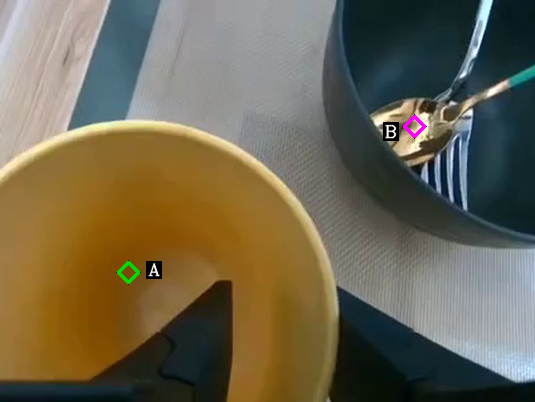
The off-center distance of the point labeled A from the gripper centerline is 5.1 cm to the left.
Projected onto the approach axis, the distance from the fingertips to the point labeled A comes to 4.0 cm.
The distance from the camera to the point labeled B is 20.7 cm.
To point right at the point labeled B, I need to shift 7.9 cm to the right and 3.5 cm up.
